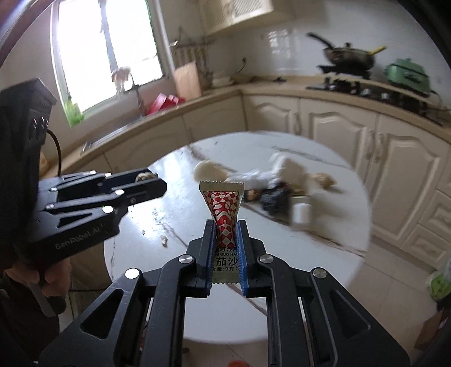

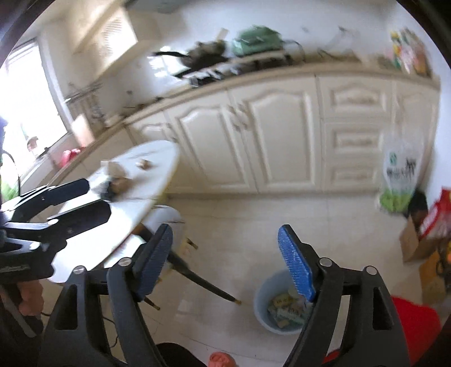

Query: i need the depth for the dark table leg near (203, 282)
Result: 0.531 m
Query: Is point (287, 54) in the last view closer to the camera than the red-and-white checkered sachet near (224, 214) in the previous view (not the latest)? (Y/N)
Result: N
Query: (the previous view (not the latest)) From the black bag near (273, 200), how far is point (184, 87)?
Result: 1.089 m
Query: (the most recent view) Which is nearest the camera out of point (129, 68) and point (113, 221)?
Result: Point (113, 221)
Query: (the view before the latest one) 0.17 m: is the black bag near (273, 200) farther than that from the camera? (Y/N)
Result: Y
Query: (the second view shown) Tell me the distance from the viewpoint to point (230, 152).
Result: 0.982 m
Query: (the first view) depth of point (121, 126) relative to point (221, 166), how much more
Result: 0.650 m
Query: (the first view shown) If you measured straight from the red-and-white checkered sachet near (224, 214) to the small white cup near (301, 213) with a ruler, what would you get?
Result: 0.143 m
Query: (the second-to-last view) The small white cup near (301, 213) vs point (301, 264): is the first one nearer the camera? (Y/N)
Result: N
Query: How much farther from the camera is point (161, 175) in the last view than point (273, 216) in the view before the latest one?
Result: 0.087 m
